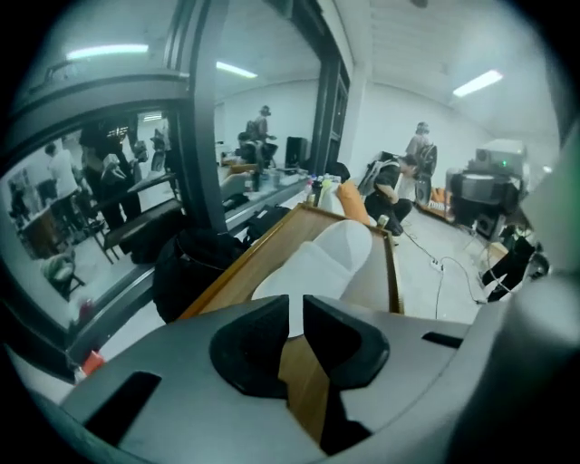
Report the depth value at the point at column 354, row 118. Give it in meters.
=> 1.955 m.
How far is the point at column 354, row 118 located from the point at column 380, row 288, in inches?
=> 115.7 in.
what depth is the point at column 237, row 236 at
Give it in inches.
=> 28.8 in.
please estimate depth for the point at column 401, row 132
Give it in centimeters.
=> 214.8 cm.
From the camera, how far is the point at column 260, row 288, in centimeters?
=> 20.0 cm.
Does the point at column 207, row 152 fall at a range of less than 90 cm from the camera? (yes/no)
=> Yes.
